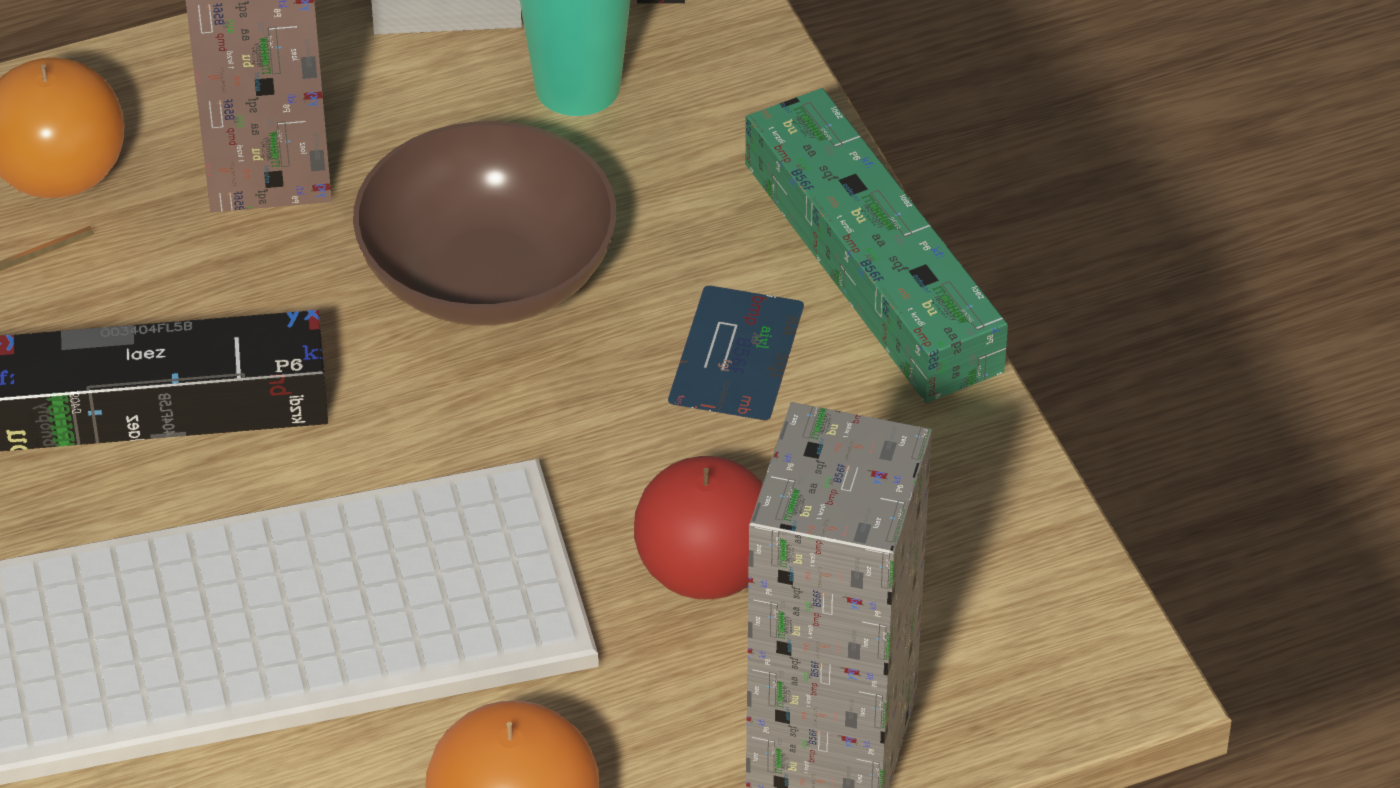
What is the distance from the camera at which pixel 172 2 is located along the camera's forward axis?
3.450 metres

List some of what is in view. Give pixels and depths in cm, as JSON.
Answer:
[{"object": "card", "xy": [736, 352], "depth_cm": 228.8}, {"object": "bowl", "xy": [485, 221], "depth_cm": 234.7}]

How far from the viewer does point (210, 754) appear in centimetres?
211.3

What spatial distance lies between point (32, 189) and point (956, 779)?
603 millimetres

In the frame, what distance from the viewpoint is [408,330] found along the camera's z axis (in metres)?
2.300

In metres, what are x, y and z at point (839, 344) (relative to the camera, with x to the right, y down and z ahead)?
(0.072, -0.026, 2.293)

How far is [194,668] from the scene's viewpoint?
2.127 metres

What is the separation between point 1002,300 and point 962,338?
994mm

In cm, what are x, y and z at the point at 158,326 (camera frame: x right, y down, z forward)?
(-27.5, -3.4, 224.7)

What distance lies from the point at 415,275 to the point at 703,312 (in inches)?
6.01

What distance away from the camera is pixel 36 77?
7.634 ft

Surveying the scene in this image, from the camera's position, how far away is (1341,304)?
3231 mm

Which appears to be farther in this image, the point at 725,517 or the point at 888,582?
the point at 725,517

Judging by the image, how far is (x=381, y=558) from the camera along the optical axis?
217.3 cm

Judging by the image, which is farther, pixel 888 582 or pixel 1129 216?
pixel 1129 216

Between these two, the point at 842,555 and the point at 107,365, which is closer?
the point at 842,555

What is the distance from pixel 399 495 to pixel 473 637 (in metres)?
0.099

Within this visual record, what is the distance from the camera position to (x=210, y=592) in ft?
7.082
